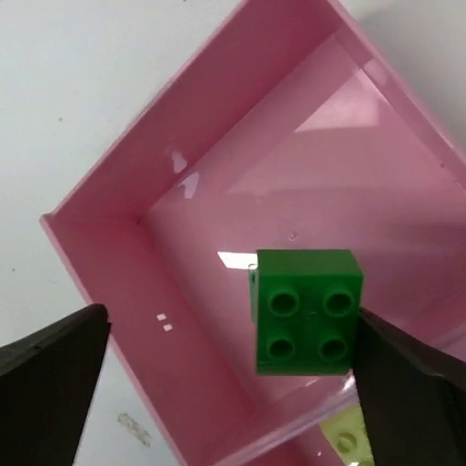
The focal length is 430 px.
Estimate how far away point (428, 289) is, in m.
0.211
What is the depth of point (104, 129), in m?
0.289
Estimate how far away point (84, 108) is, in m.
0.295
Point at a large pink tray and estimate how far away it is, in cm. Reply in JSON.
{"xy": [288, 140], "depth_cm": 23.4}
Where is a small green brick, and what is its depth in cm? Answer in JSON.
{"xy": [304, 290], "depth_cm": 12.8}
